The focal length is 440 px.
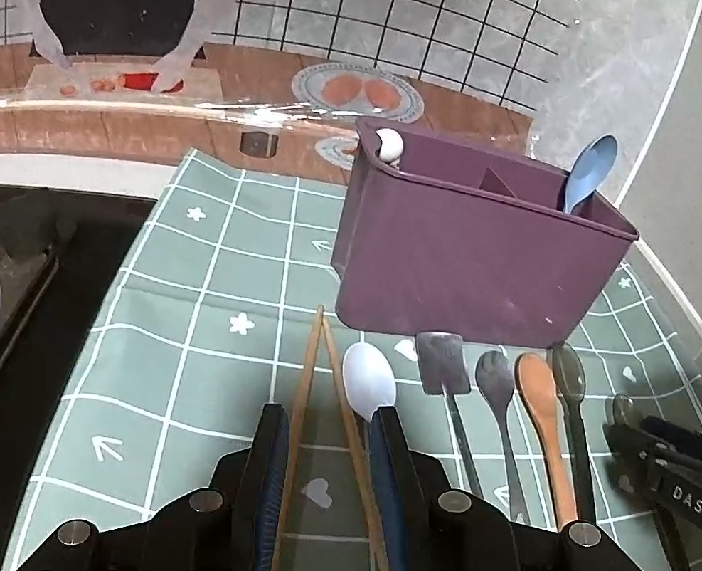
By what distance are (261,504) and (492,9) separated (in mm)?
389

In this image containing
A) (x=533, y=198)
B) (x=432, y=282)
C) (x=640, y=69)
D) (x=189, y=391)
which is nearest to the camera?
(x=189, y=391)

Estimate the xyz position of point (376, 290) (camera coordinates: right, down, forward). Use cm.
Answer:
(1.4, 0.3, 24.7)

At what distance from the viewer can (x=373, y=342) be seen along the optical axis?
0.261 metres

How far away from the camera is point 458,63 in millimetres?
341

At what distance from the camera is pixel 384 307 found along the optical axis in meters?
0.255

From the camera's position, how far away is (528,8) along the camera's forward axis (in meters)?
0.305

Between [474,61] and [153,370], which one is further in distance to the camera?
[474,61]

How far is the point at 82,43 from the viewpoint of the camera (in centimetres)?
29.8

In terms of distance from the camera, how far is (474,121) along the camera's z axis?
0.377 m

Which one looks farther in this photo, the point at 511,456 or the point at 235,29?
the point at 235,29

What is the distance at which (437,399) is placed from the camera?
0.791 ft

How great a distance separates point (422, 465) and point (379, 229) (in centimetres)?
15.1

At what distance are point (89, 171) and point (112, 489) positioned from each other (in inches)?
11.84

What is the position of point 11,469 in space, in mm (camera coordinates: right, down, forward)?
(-150, 81, 138)

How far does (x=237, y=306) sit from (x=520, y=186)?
0.212 metres

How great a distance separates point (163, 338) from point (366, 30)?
287 mm

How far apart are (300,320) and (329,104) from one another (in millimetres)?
207

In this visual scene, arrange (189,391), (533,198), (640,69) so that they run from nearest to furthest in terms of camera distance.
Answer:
(189,391)
(533,198)
(640,69)

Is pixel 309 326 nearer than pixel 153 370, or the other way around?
pixel 153 370

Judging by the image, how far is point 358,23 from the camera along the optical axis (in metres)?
0.318

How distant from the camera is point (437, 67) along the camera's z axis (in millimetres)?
344

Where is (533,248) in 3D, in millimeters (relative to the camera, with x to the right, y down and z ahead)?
(107, -22, 240)
